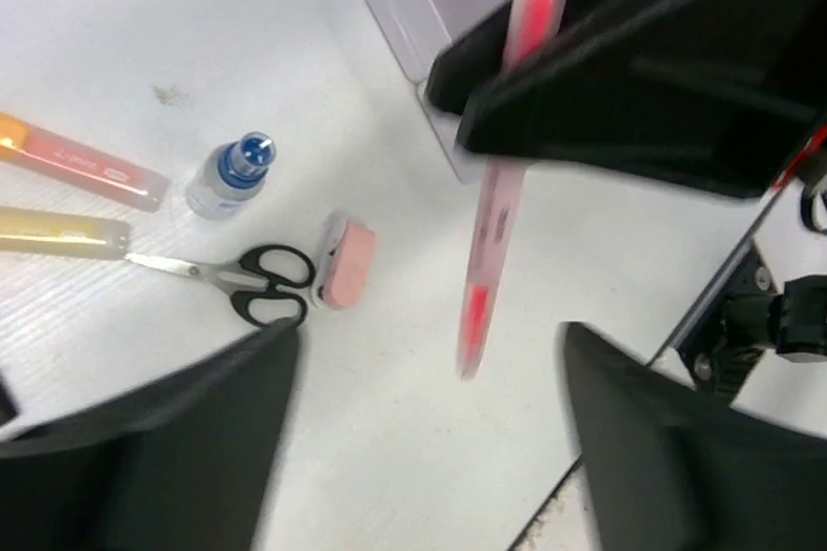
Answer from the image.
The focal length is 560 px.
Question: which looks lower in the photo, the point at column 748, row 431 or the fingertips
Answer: the point at column 748, row 431

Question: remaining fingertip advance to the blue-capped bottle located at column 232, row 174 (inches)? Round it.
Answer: 5

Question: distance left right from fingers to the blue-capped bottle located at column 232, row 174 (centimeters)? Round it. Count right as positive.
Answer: -10

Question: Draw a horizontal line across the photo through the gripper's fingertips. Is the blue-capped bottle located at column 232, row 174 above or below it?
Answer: above

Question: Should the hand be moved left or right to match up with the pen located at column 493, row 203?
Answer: right

